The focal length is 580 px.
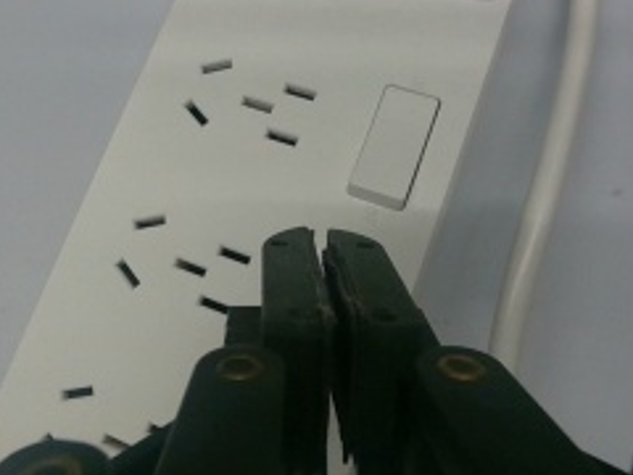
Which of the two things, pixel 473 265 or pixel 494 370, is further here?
pixel 473 265

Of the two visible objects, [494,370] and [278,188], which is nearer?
[494,370]

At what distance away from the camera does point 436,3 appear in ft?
0.478

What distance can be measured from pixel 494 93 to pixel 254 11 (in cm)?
7.0

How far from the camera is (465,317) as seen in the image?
0.501ft

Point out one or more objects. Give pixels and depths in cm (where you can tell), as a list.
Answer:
- blank white rectangular cover [394, 143]: 13.7 cm
- white cord [544, 164]
- power strip [265, 191]: 13.8 cm

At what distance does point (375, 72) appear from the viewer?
143mm

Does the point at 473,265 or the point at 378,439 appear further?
the point at 473,265

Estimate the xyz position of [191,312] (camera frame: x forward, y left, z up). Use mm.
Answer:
(133, 30, -18)

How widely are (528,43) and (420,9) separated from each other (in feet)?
0.133

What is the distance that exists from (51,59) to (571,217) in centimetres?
16.4

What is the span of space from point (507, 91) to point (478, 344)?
2.79 inches

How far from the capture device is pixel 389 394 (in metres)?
0.077

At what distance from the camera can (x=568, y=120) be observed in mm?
142

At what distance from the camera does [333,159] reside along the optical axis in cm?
13.9

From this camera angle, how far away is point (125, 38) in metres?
0.180

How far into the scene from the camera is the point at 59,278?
0.451 feet

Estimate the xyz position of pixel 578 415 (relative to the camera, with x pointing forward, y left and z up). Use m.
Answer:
(0.146, -0.064, -0.044)
